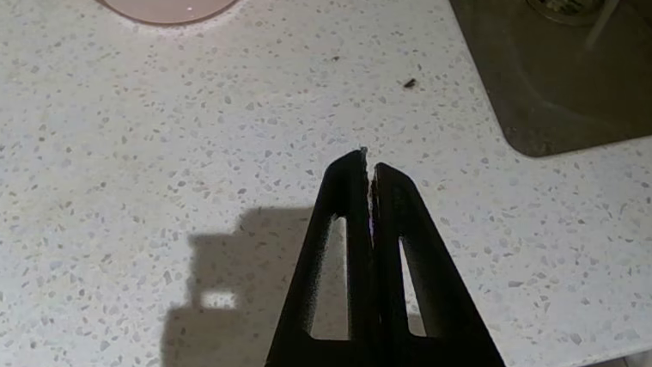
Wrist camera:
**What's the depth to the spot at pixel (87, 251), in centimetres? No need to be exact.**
roughly 26 centimetres

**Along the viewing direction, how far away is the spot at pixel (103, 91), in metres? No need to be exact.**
roughly 0.30 metres

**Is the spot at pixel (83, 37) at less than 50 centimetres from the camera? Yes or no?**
yes

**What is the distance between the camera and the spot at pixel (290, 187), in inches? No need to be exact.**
roughly 11 inches

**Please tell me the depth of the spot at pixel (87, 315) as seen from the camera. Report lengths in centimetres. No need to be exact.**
roughly 25 centimetres

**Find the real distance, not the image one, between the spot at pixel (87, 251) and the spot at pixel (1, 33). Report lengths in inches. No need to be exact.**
roughly 6 inches

